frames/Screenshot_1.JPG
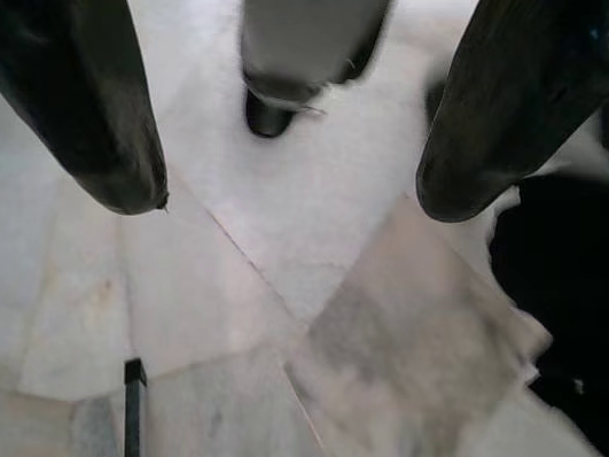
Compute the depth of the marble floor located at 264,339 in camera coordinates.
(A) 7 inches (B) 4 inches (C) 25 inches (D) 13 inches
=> C
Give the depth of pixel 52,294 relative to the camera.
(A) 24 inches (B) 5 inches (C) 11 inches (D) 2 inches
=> A
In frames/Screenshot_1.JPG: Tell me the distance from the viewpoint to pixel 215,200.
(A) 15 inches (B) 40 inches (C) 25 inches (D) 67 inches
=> C
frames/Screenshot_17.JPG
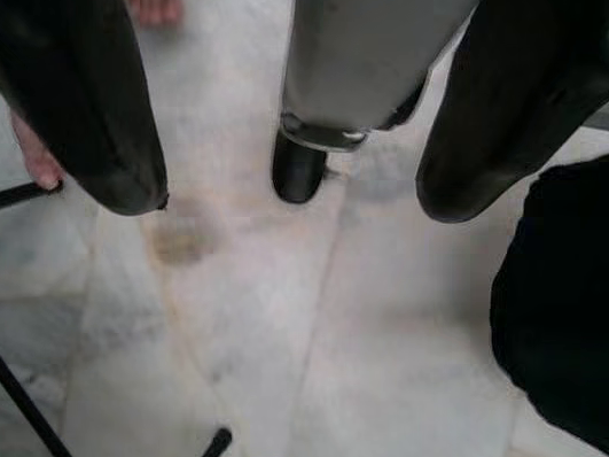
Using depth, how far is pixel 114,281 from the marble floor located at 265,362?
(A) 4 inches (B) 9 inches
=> B
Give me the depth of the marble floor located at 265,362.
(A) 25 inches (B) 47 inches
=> A
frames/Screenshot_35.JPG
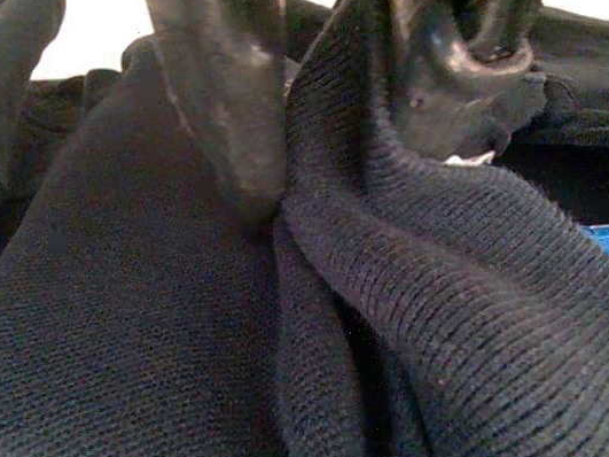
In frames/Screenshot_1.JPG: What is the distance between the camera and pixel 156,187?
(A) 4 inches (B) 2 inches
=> A
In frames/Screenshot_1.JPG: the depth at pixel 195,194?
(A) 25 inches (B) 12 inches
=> A
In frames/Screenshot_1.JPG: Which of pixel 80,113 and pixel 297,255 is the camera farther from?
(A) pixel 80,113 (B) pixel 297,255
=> B
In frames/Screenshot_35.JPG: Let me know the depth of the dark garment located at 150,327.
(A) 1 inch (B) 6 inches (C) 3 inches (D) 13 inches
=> C
